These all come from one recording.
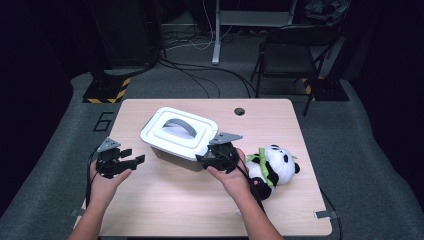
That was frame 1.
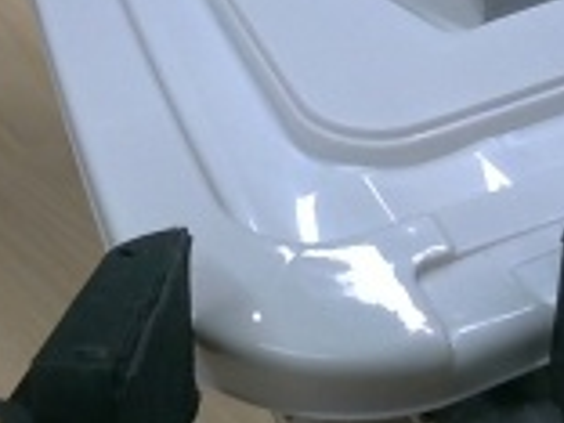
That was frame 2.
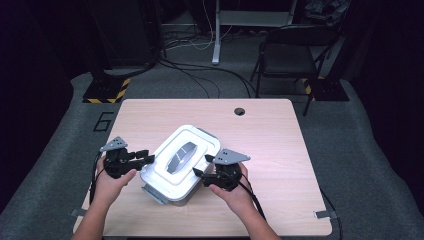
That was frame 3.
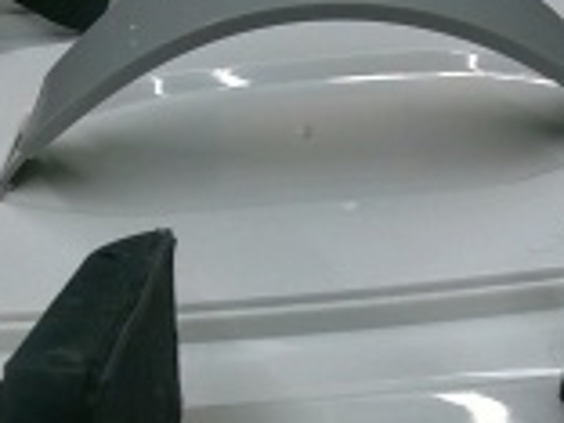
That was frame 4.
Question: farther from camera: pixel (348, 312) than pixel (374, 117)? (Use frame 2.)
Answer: nope

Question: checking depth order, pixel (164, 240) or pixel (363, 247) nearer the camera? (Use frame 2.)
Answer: Should be pixel (164, 240).

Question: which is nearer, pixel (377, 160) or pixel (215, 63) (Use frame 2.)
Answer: The closer one is pixel (377, 160).

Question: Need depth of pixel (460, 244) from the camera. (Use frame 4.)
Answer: About 16.0 cm.

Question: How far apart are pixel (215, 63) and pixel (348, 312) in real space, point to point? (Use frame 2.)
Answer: About 6.5 cm, straight-line.

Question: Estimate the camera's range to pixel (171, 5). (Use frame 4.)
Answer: Pixel (171, 5) sits about 15.9 cm away.

